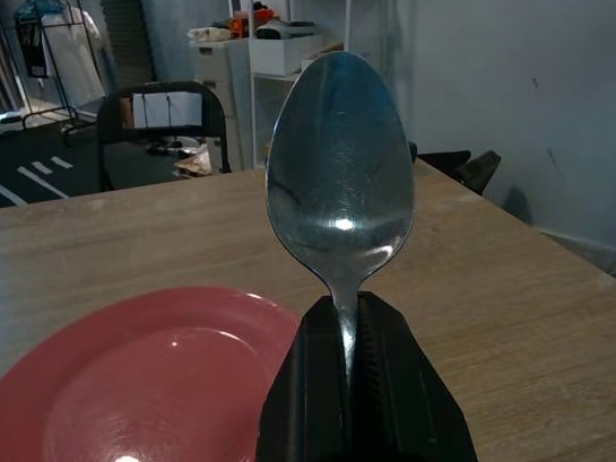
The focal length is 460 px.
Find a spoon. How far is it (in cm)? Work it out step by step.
Pixel: (339, 199)
Edges: (270, 218), (411, 218)
Apparent size = 411 - 270 = 141 px
Actual size ≈ 3.8 cm
Distance = focal length · actual size / apparent size = 460 · 3.8 / 141 = 12.4 cm
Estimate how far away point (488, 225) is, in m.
0.483
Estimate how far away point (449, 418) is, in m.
0.069
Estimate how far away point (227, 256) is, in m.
0.459
